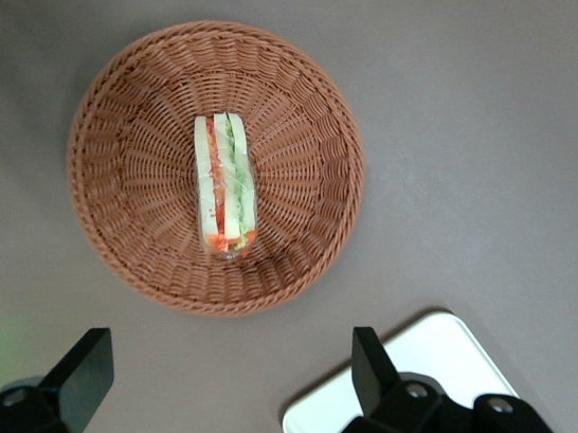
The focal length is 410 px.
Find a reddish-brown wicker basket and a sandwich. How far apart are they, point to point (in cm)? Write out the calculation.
Reddish-brown wicker basket: at (132, 179), depth ≈ 44.5 cm
Sandwich: at (227, 187), depth ≈ 35.5 cm
Difference across the image ≈ 11.5 cm
Depth difference = 44.5 − 35.5 = 9.0 cm
Distance = √(difference across the image² + depth difference²) = √(11.5² + 9.0²) = 14.6 cm
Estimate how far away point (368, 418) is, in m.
0.089
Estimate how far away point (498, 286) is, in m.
0.484
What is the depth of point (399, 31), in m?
0.423
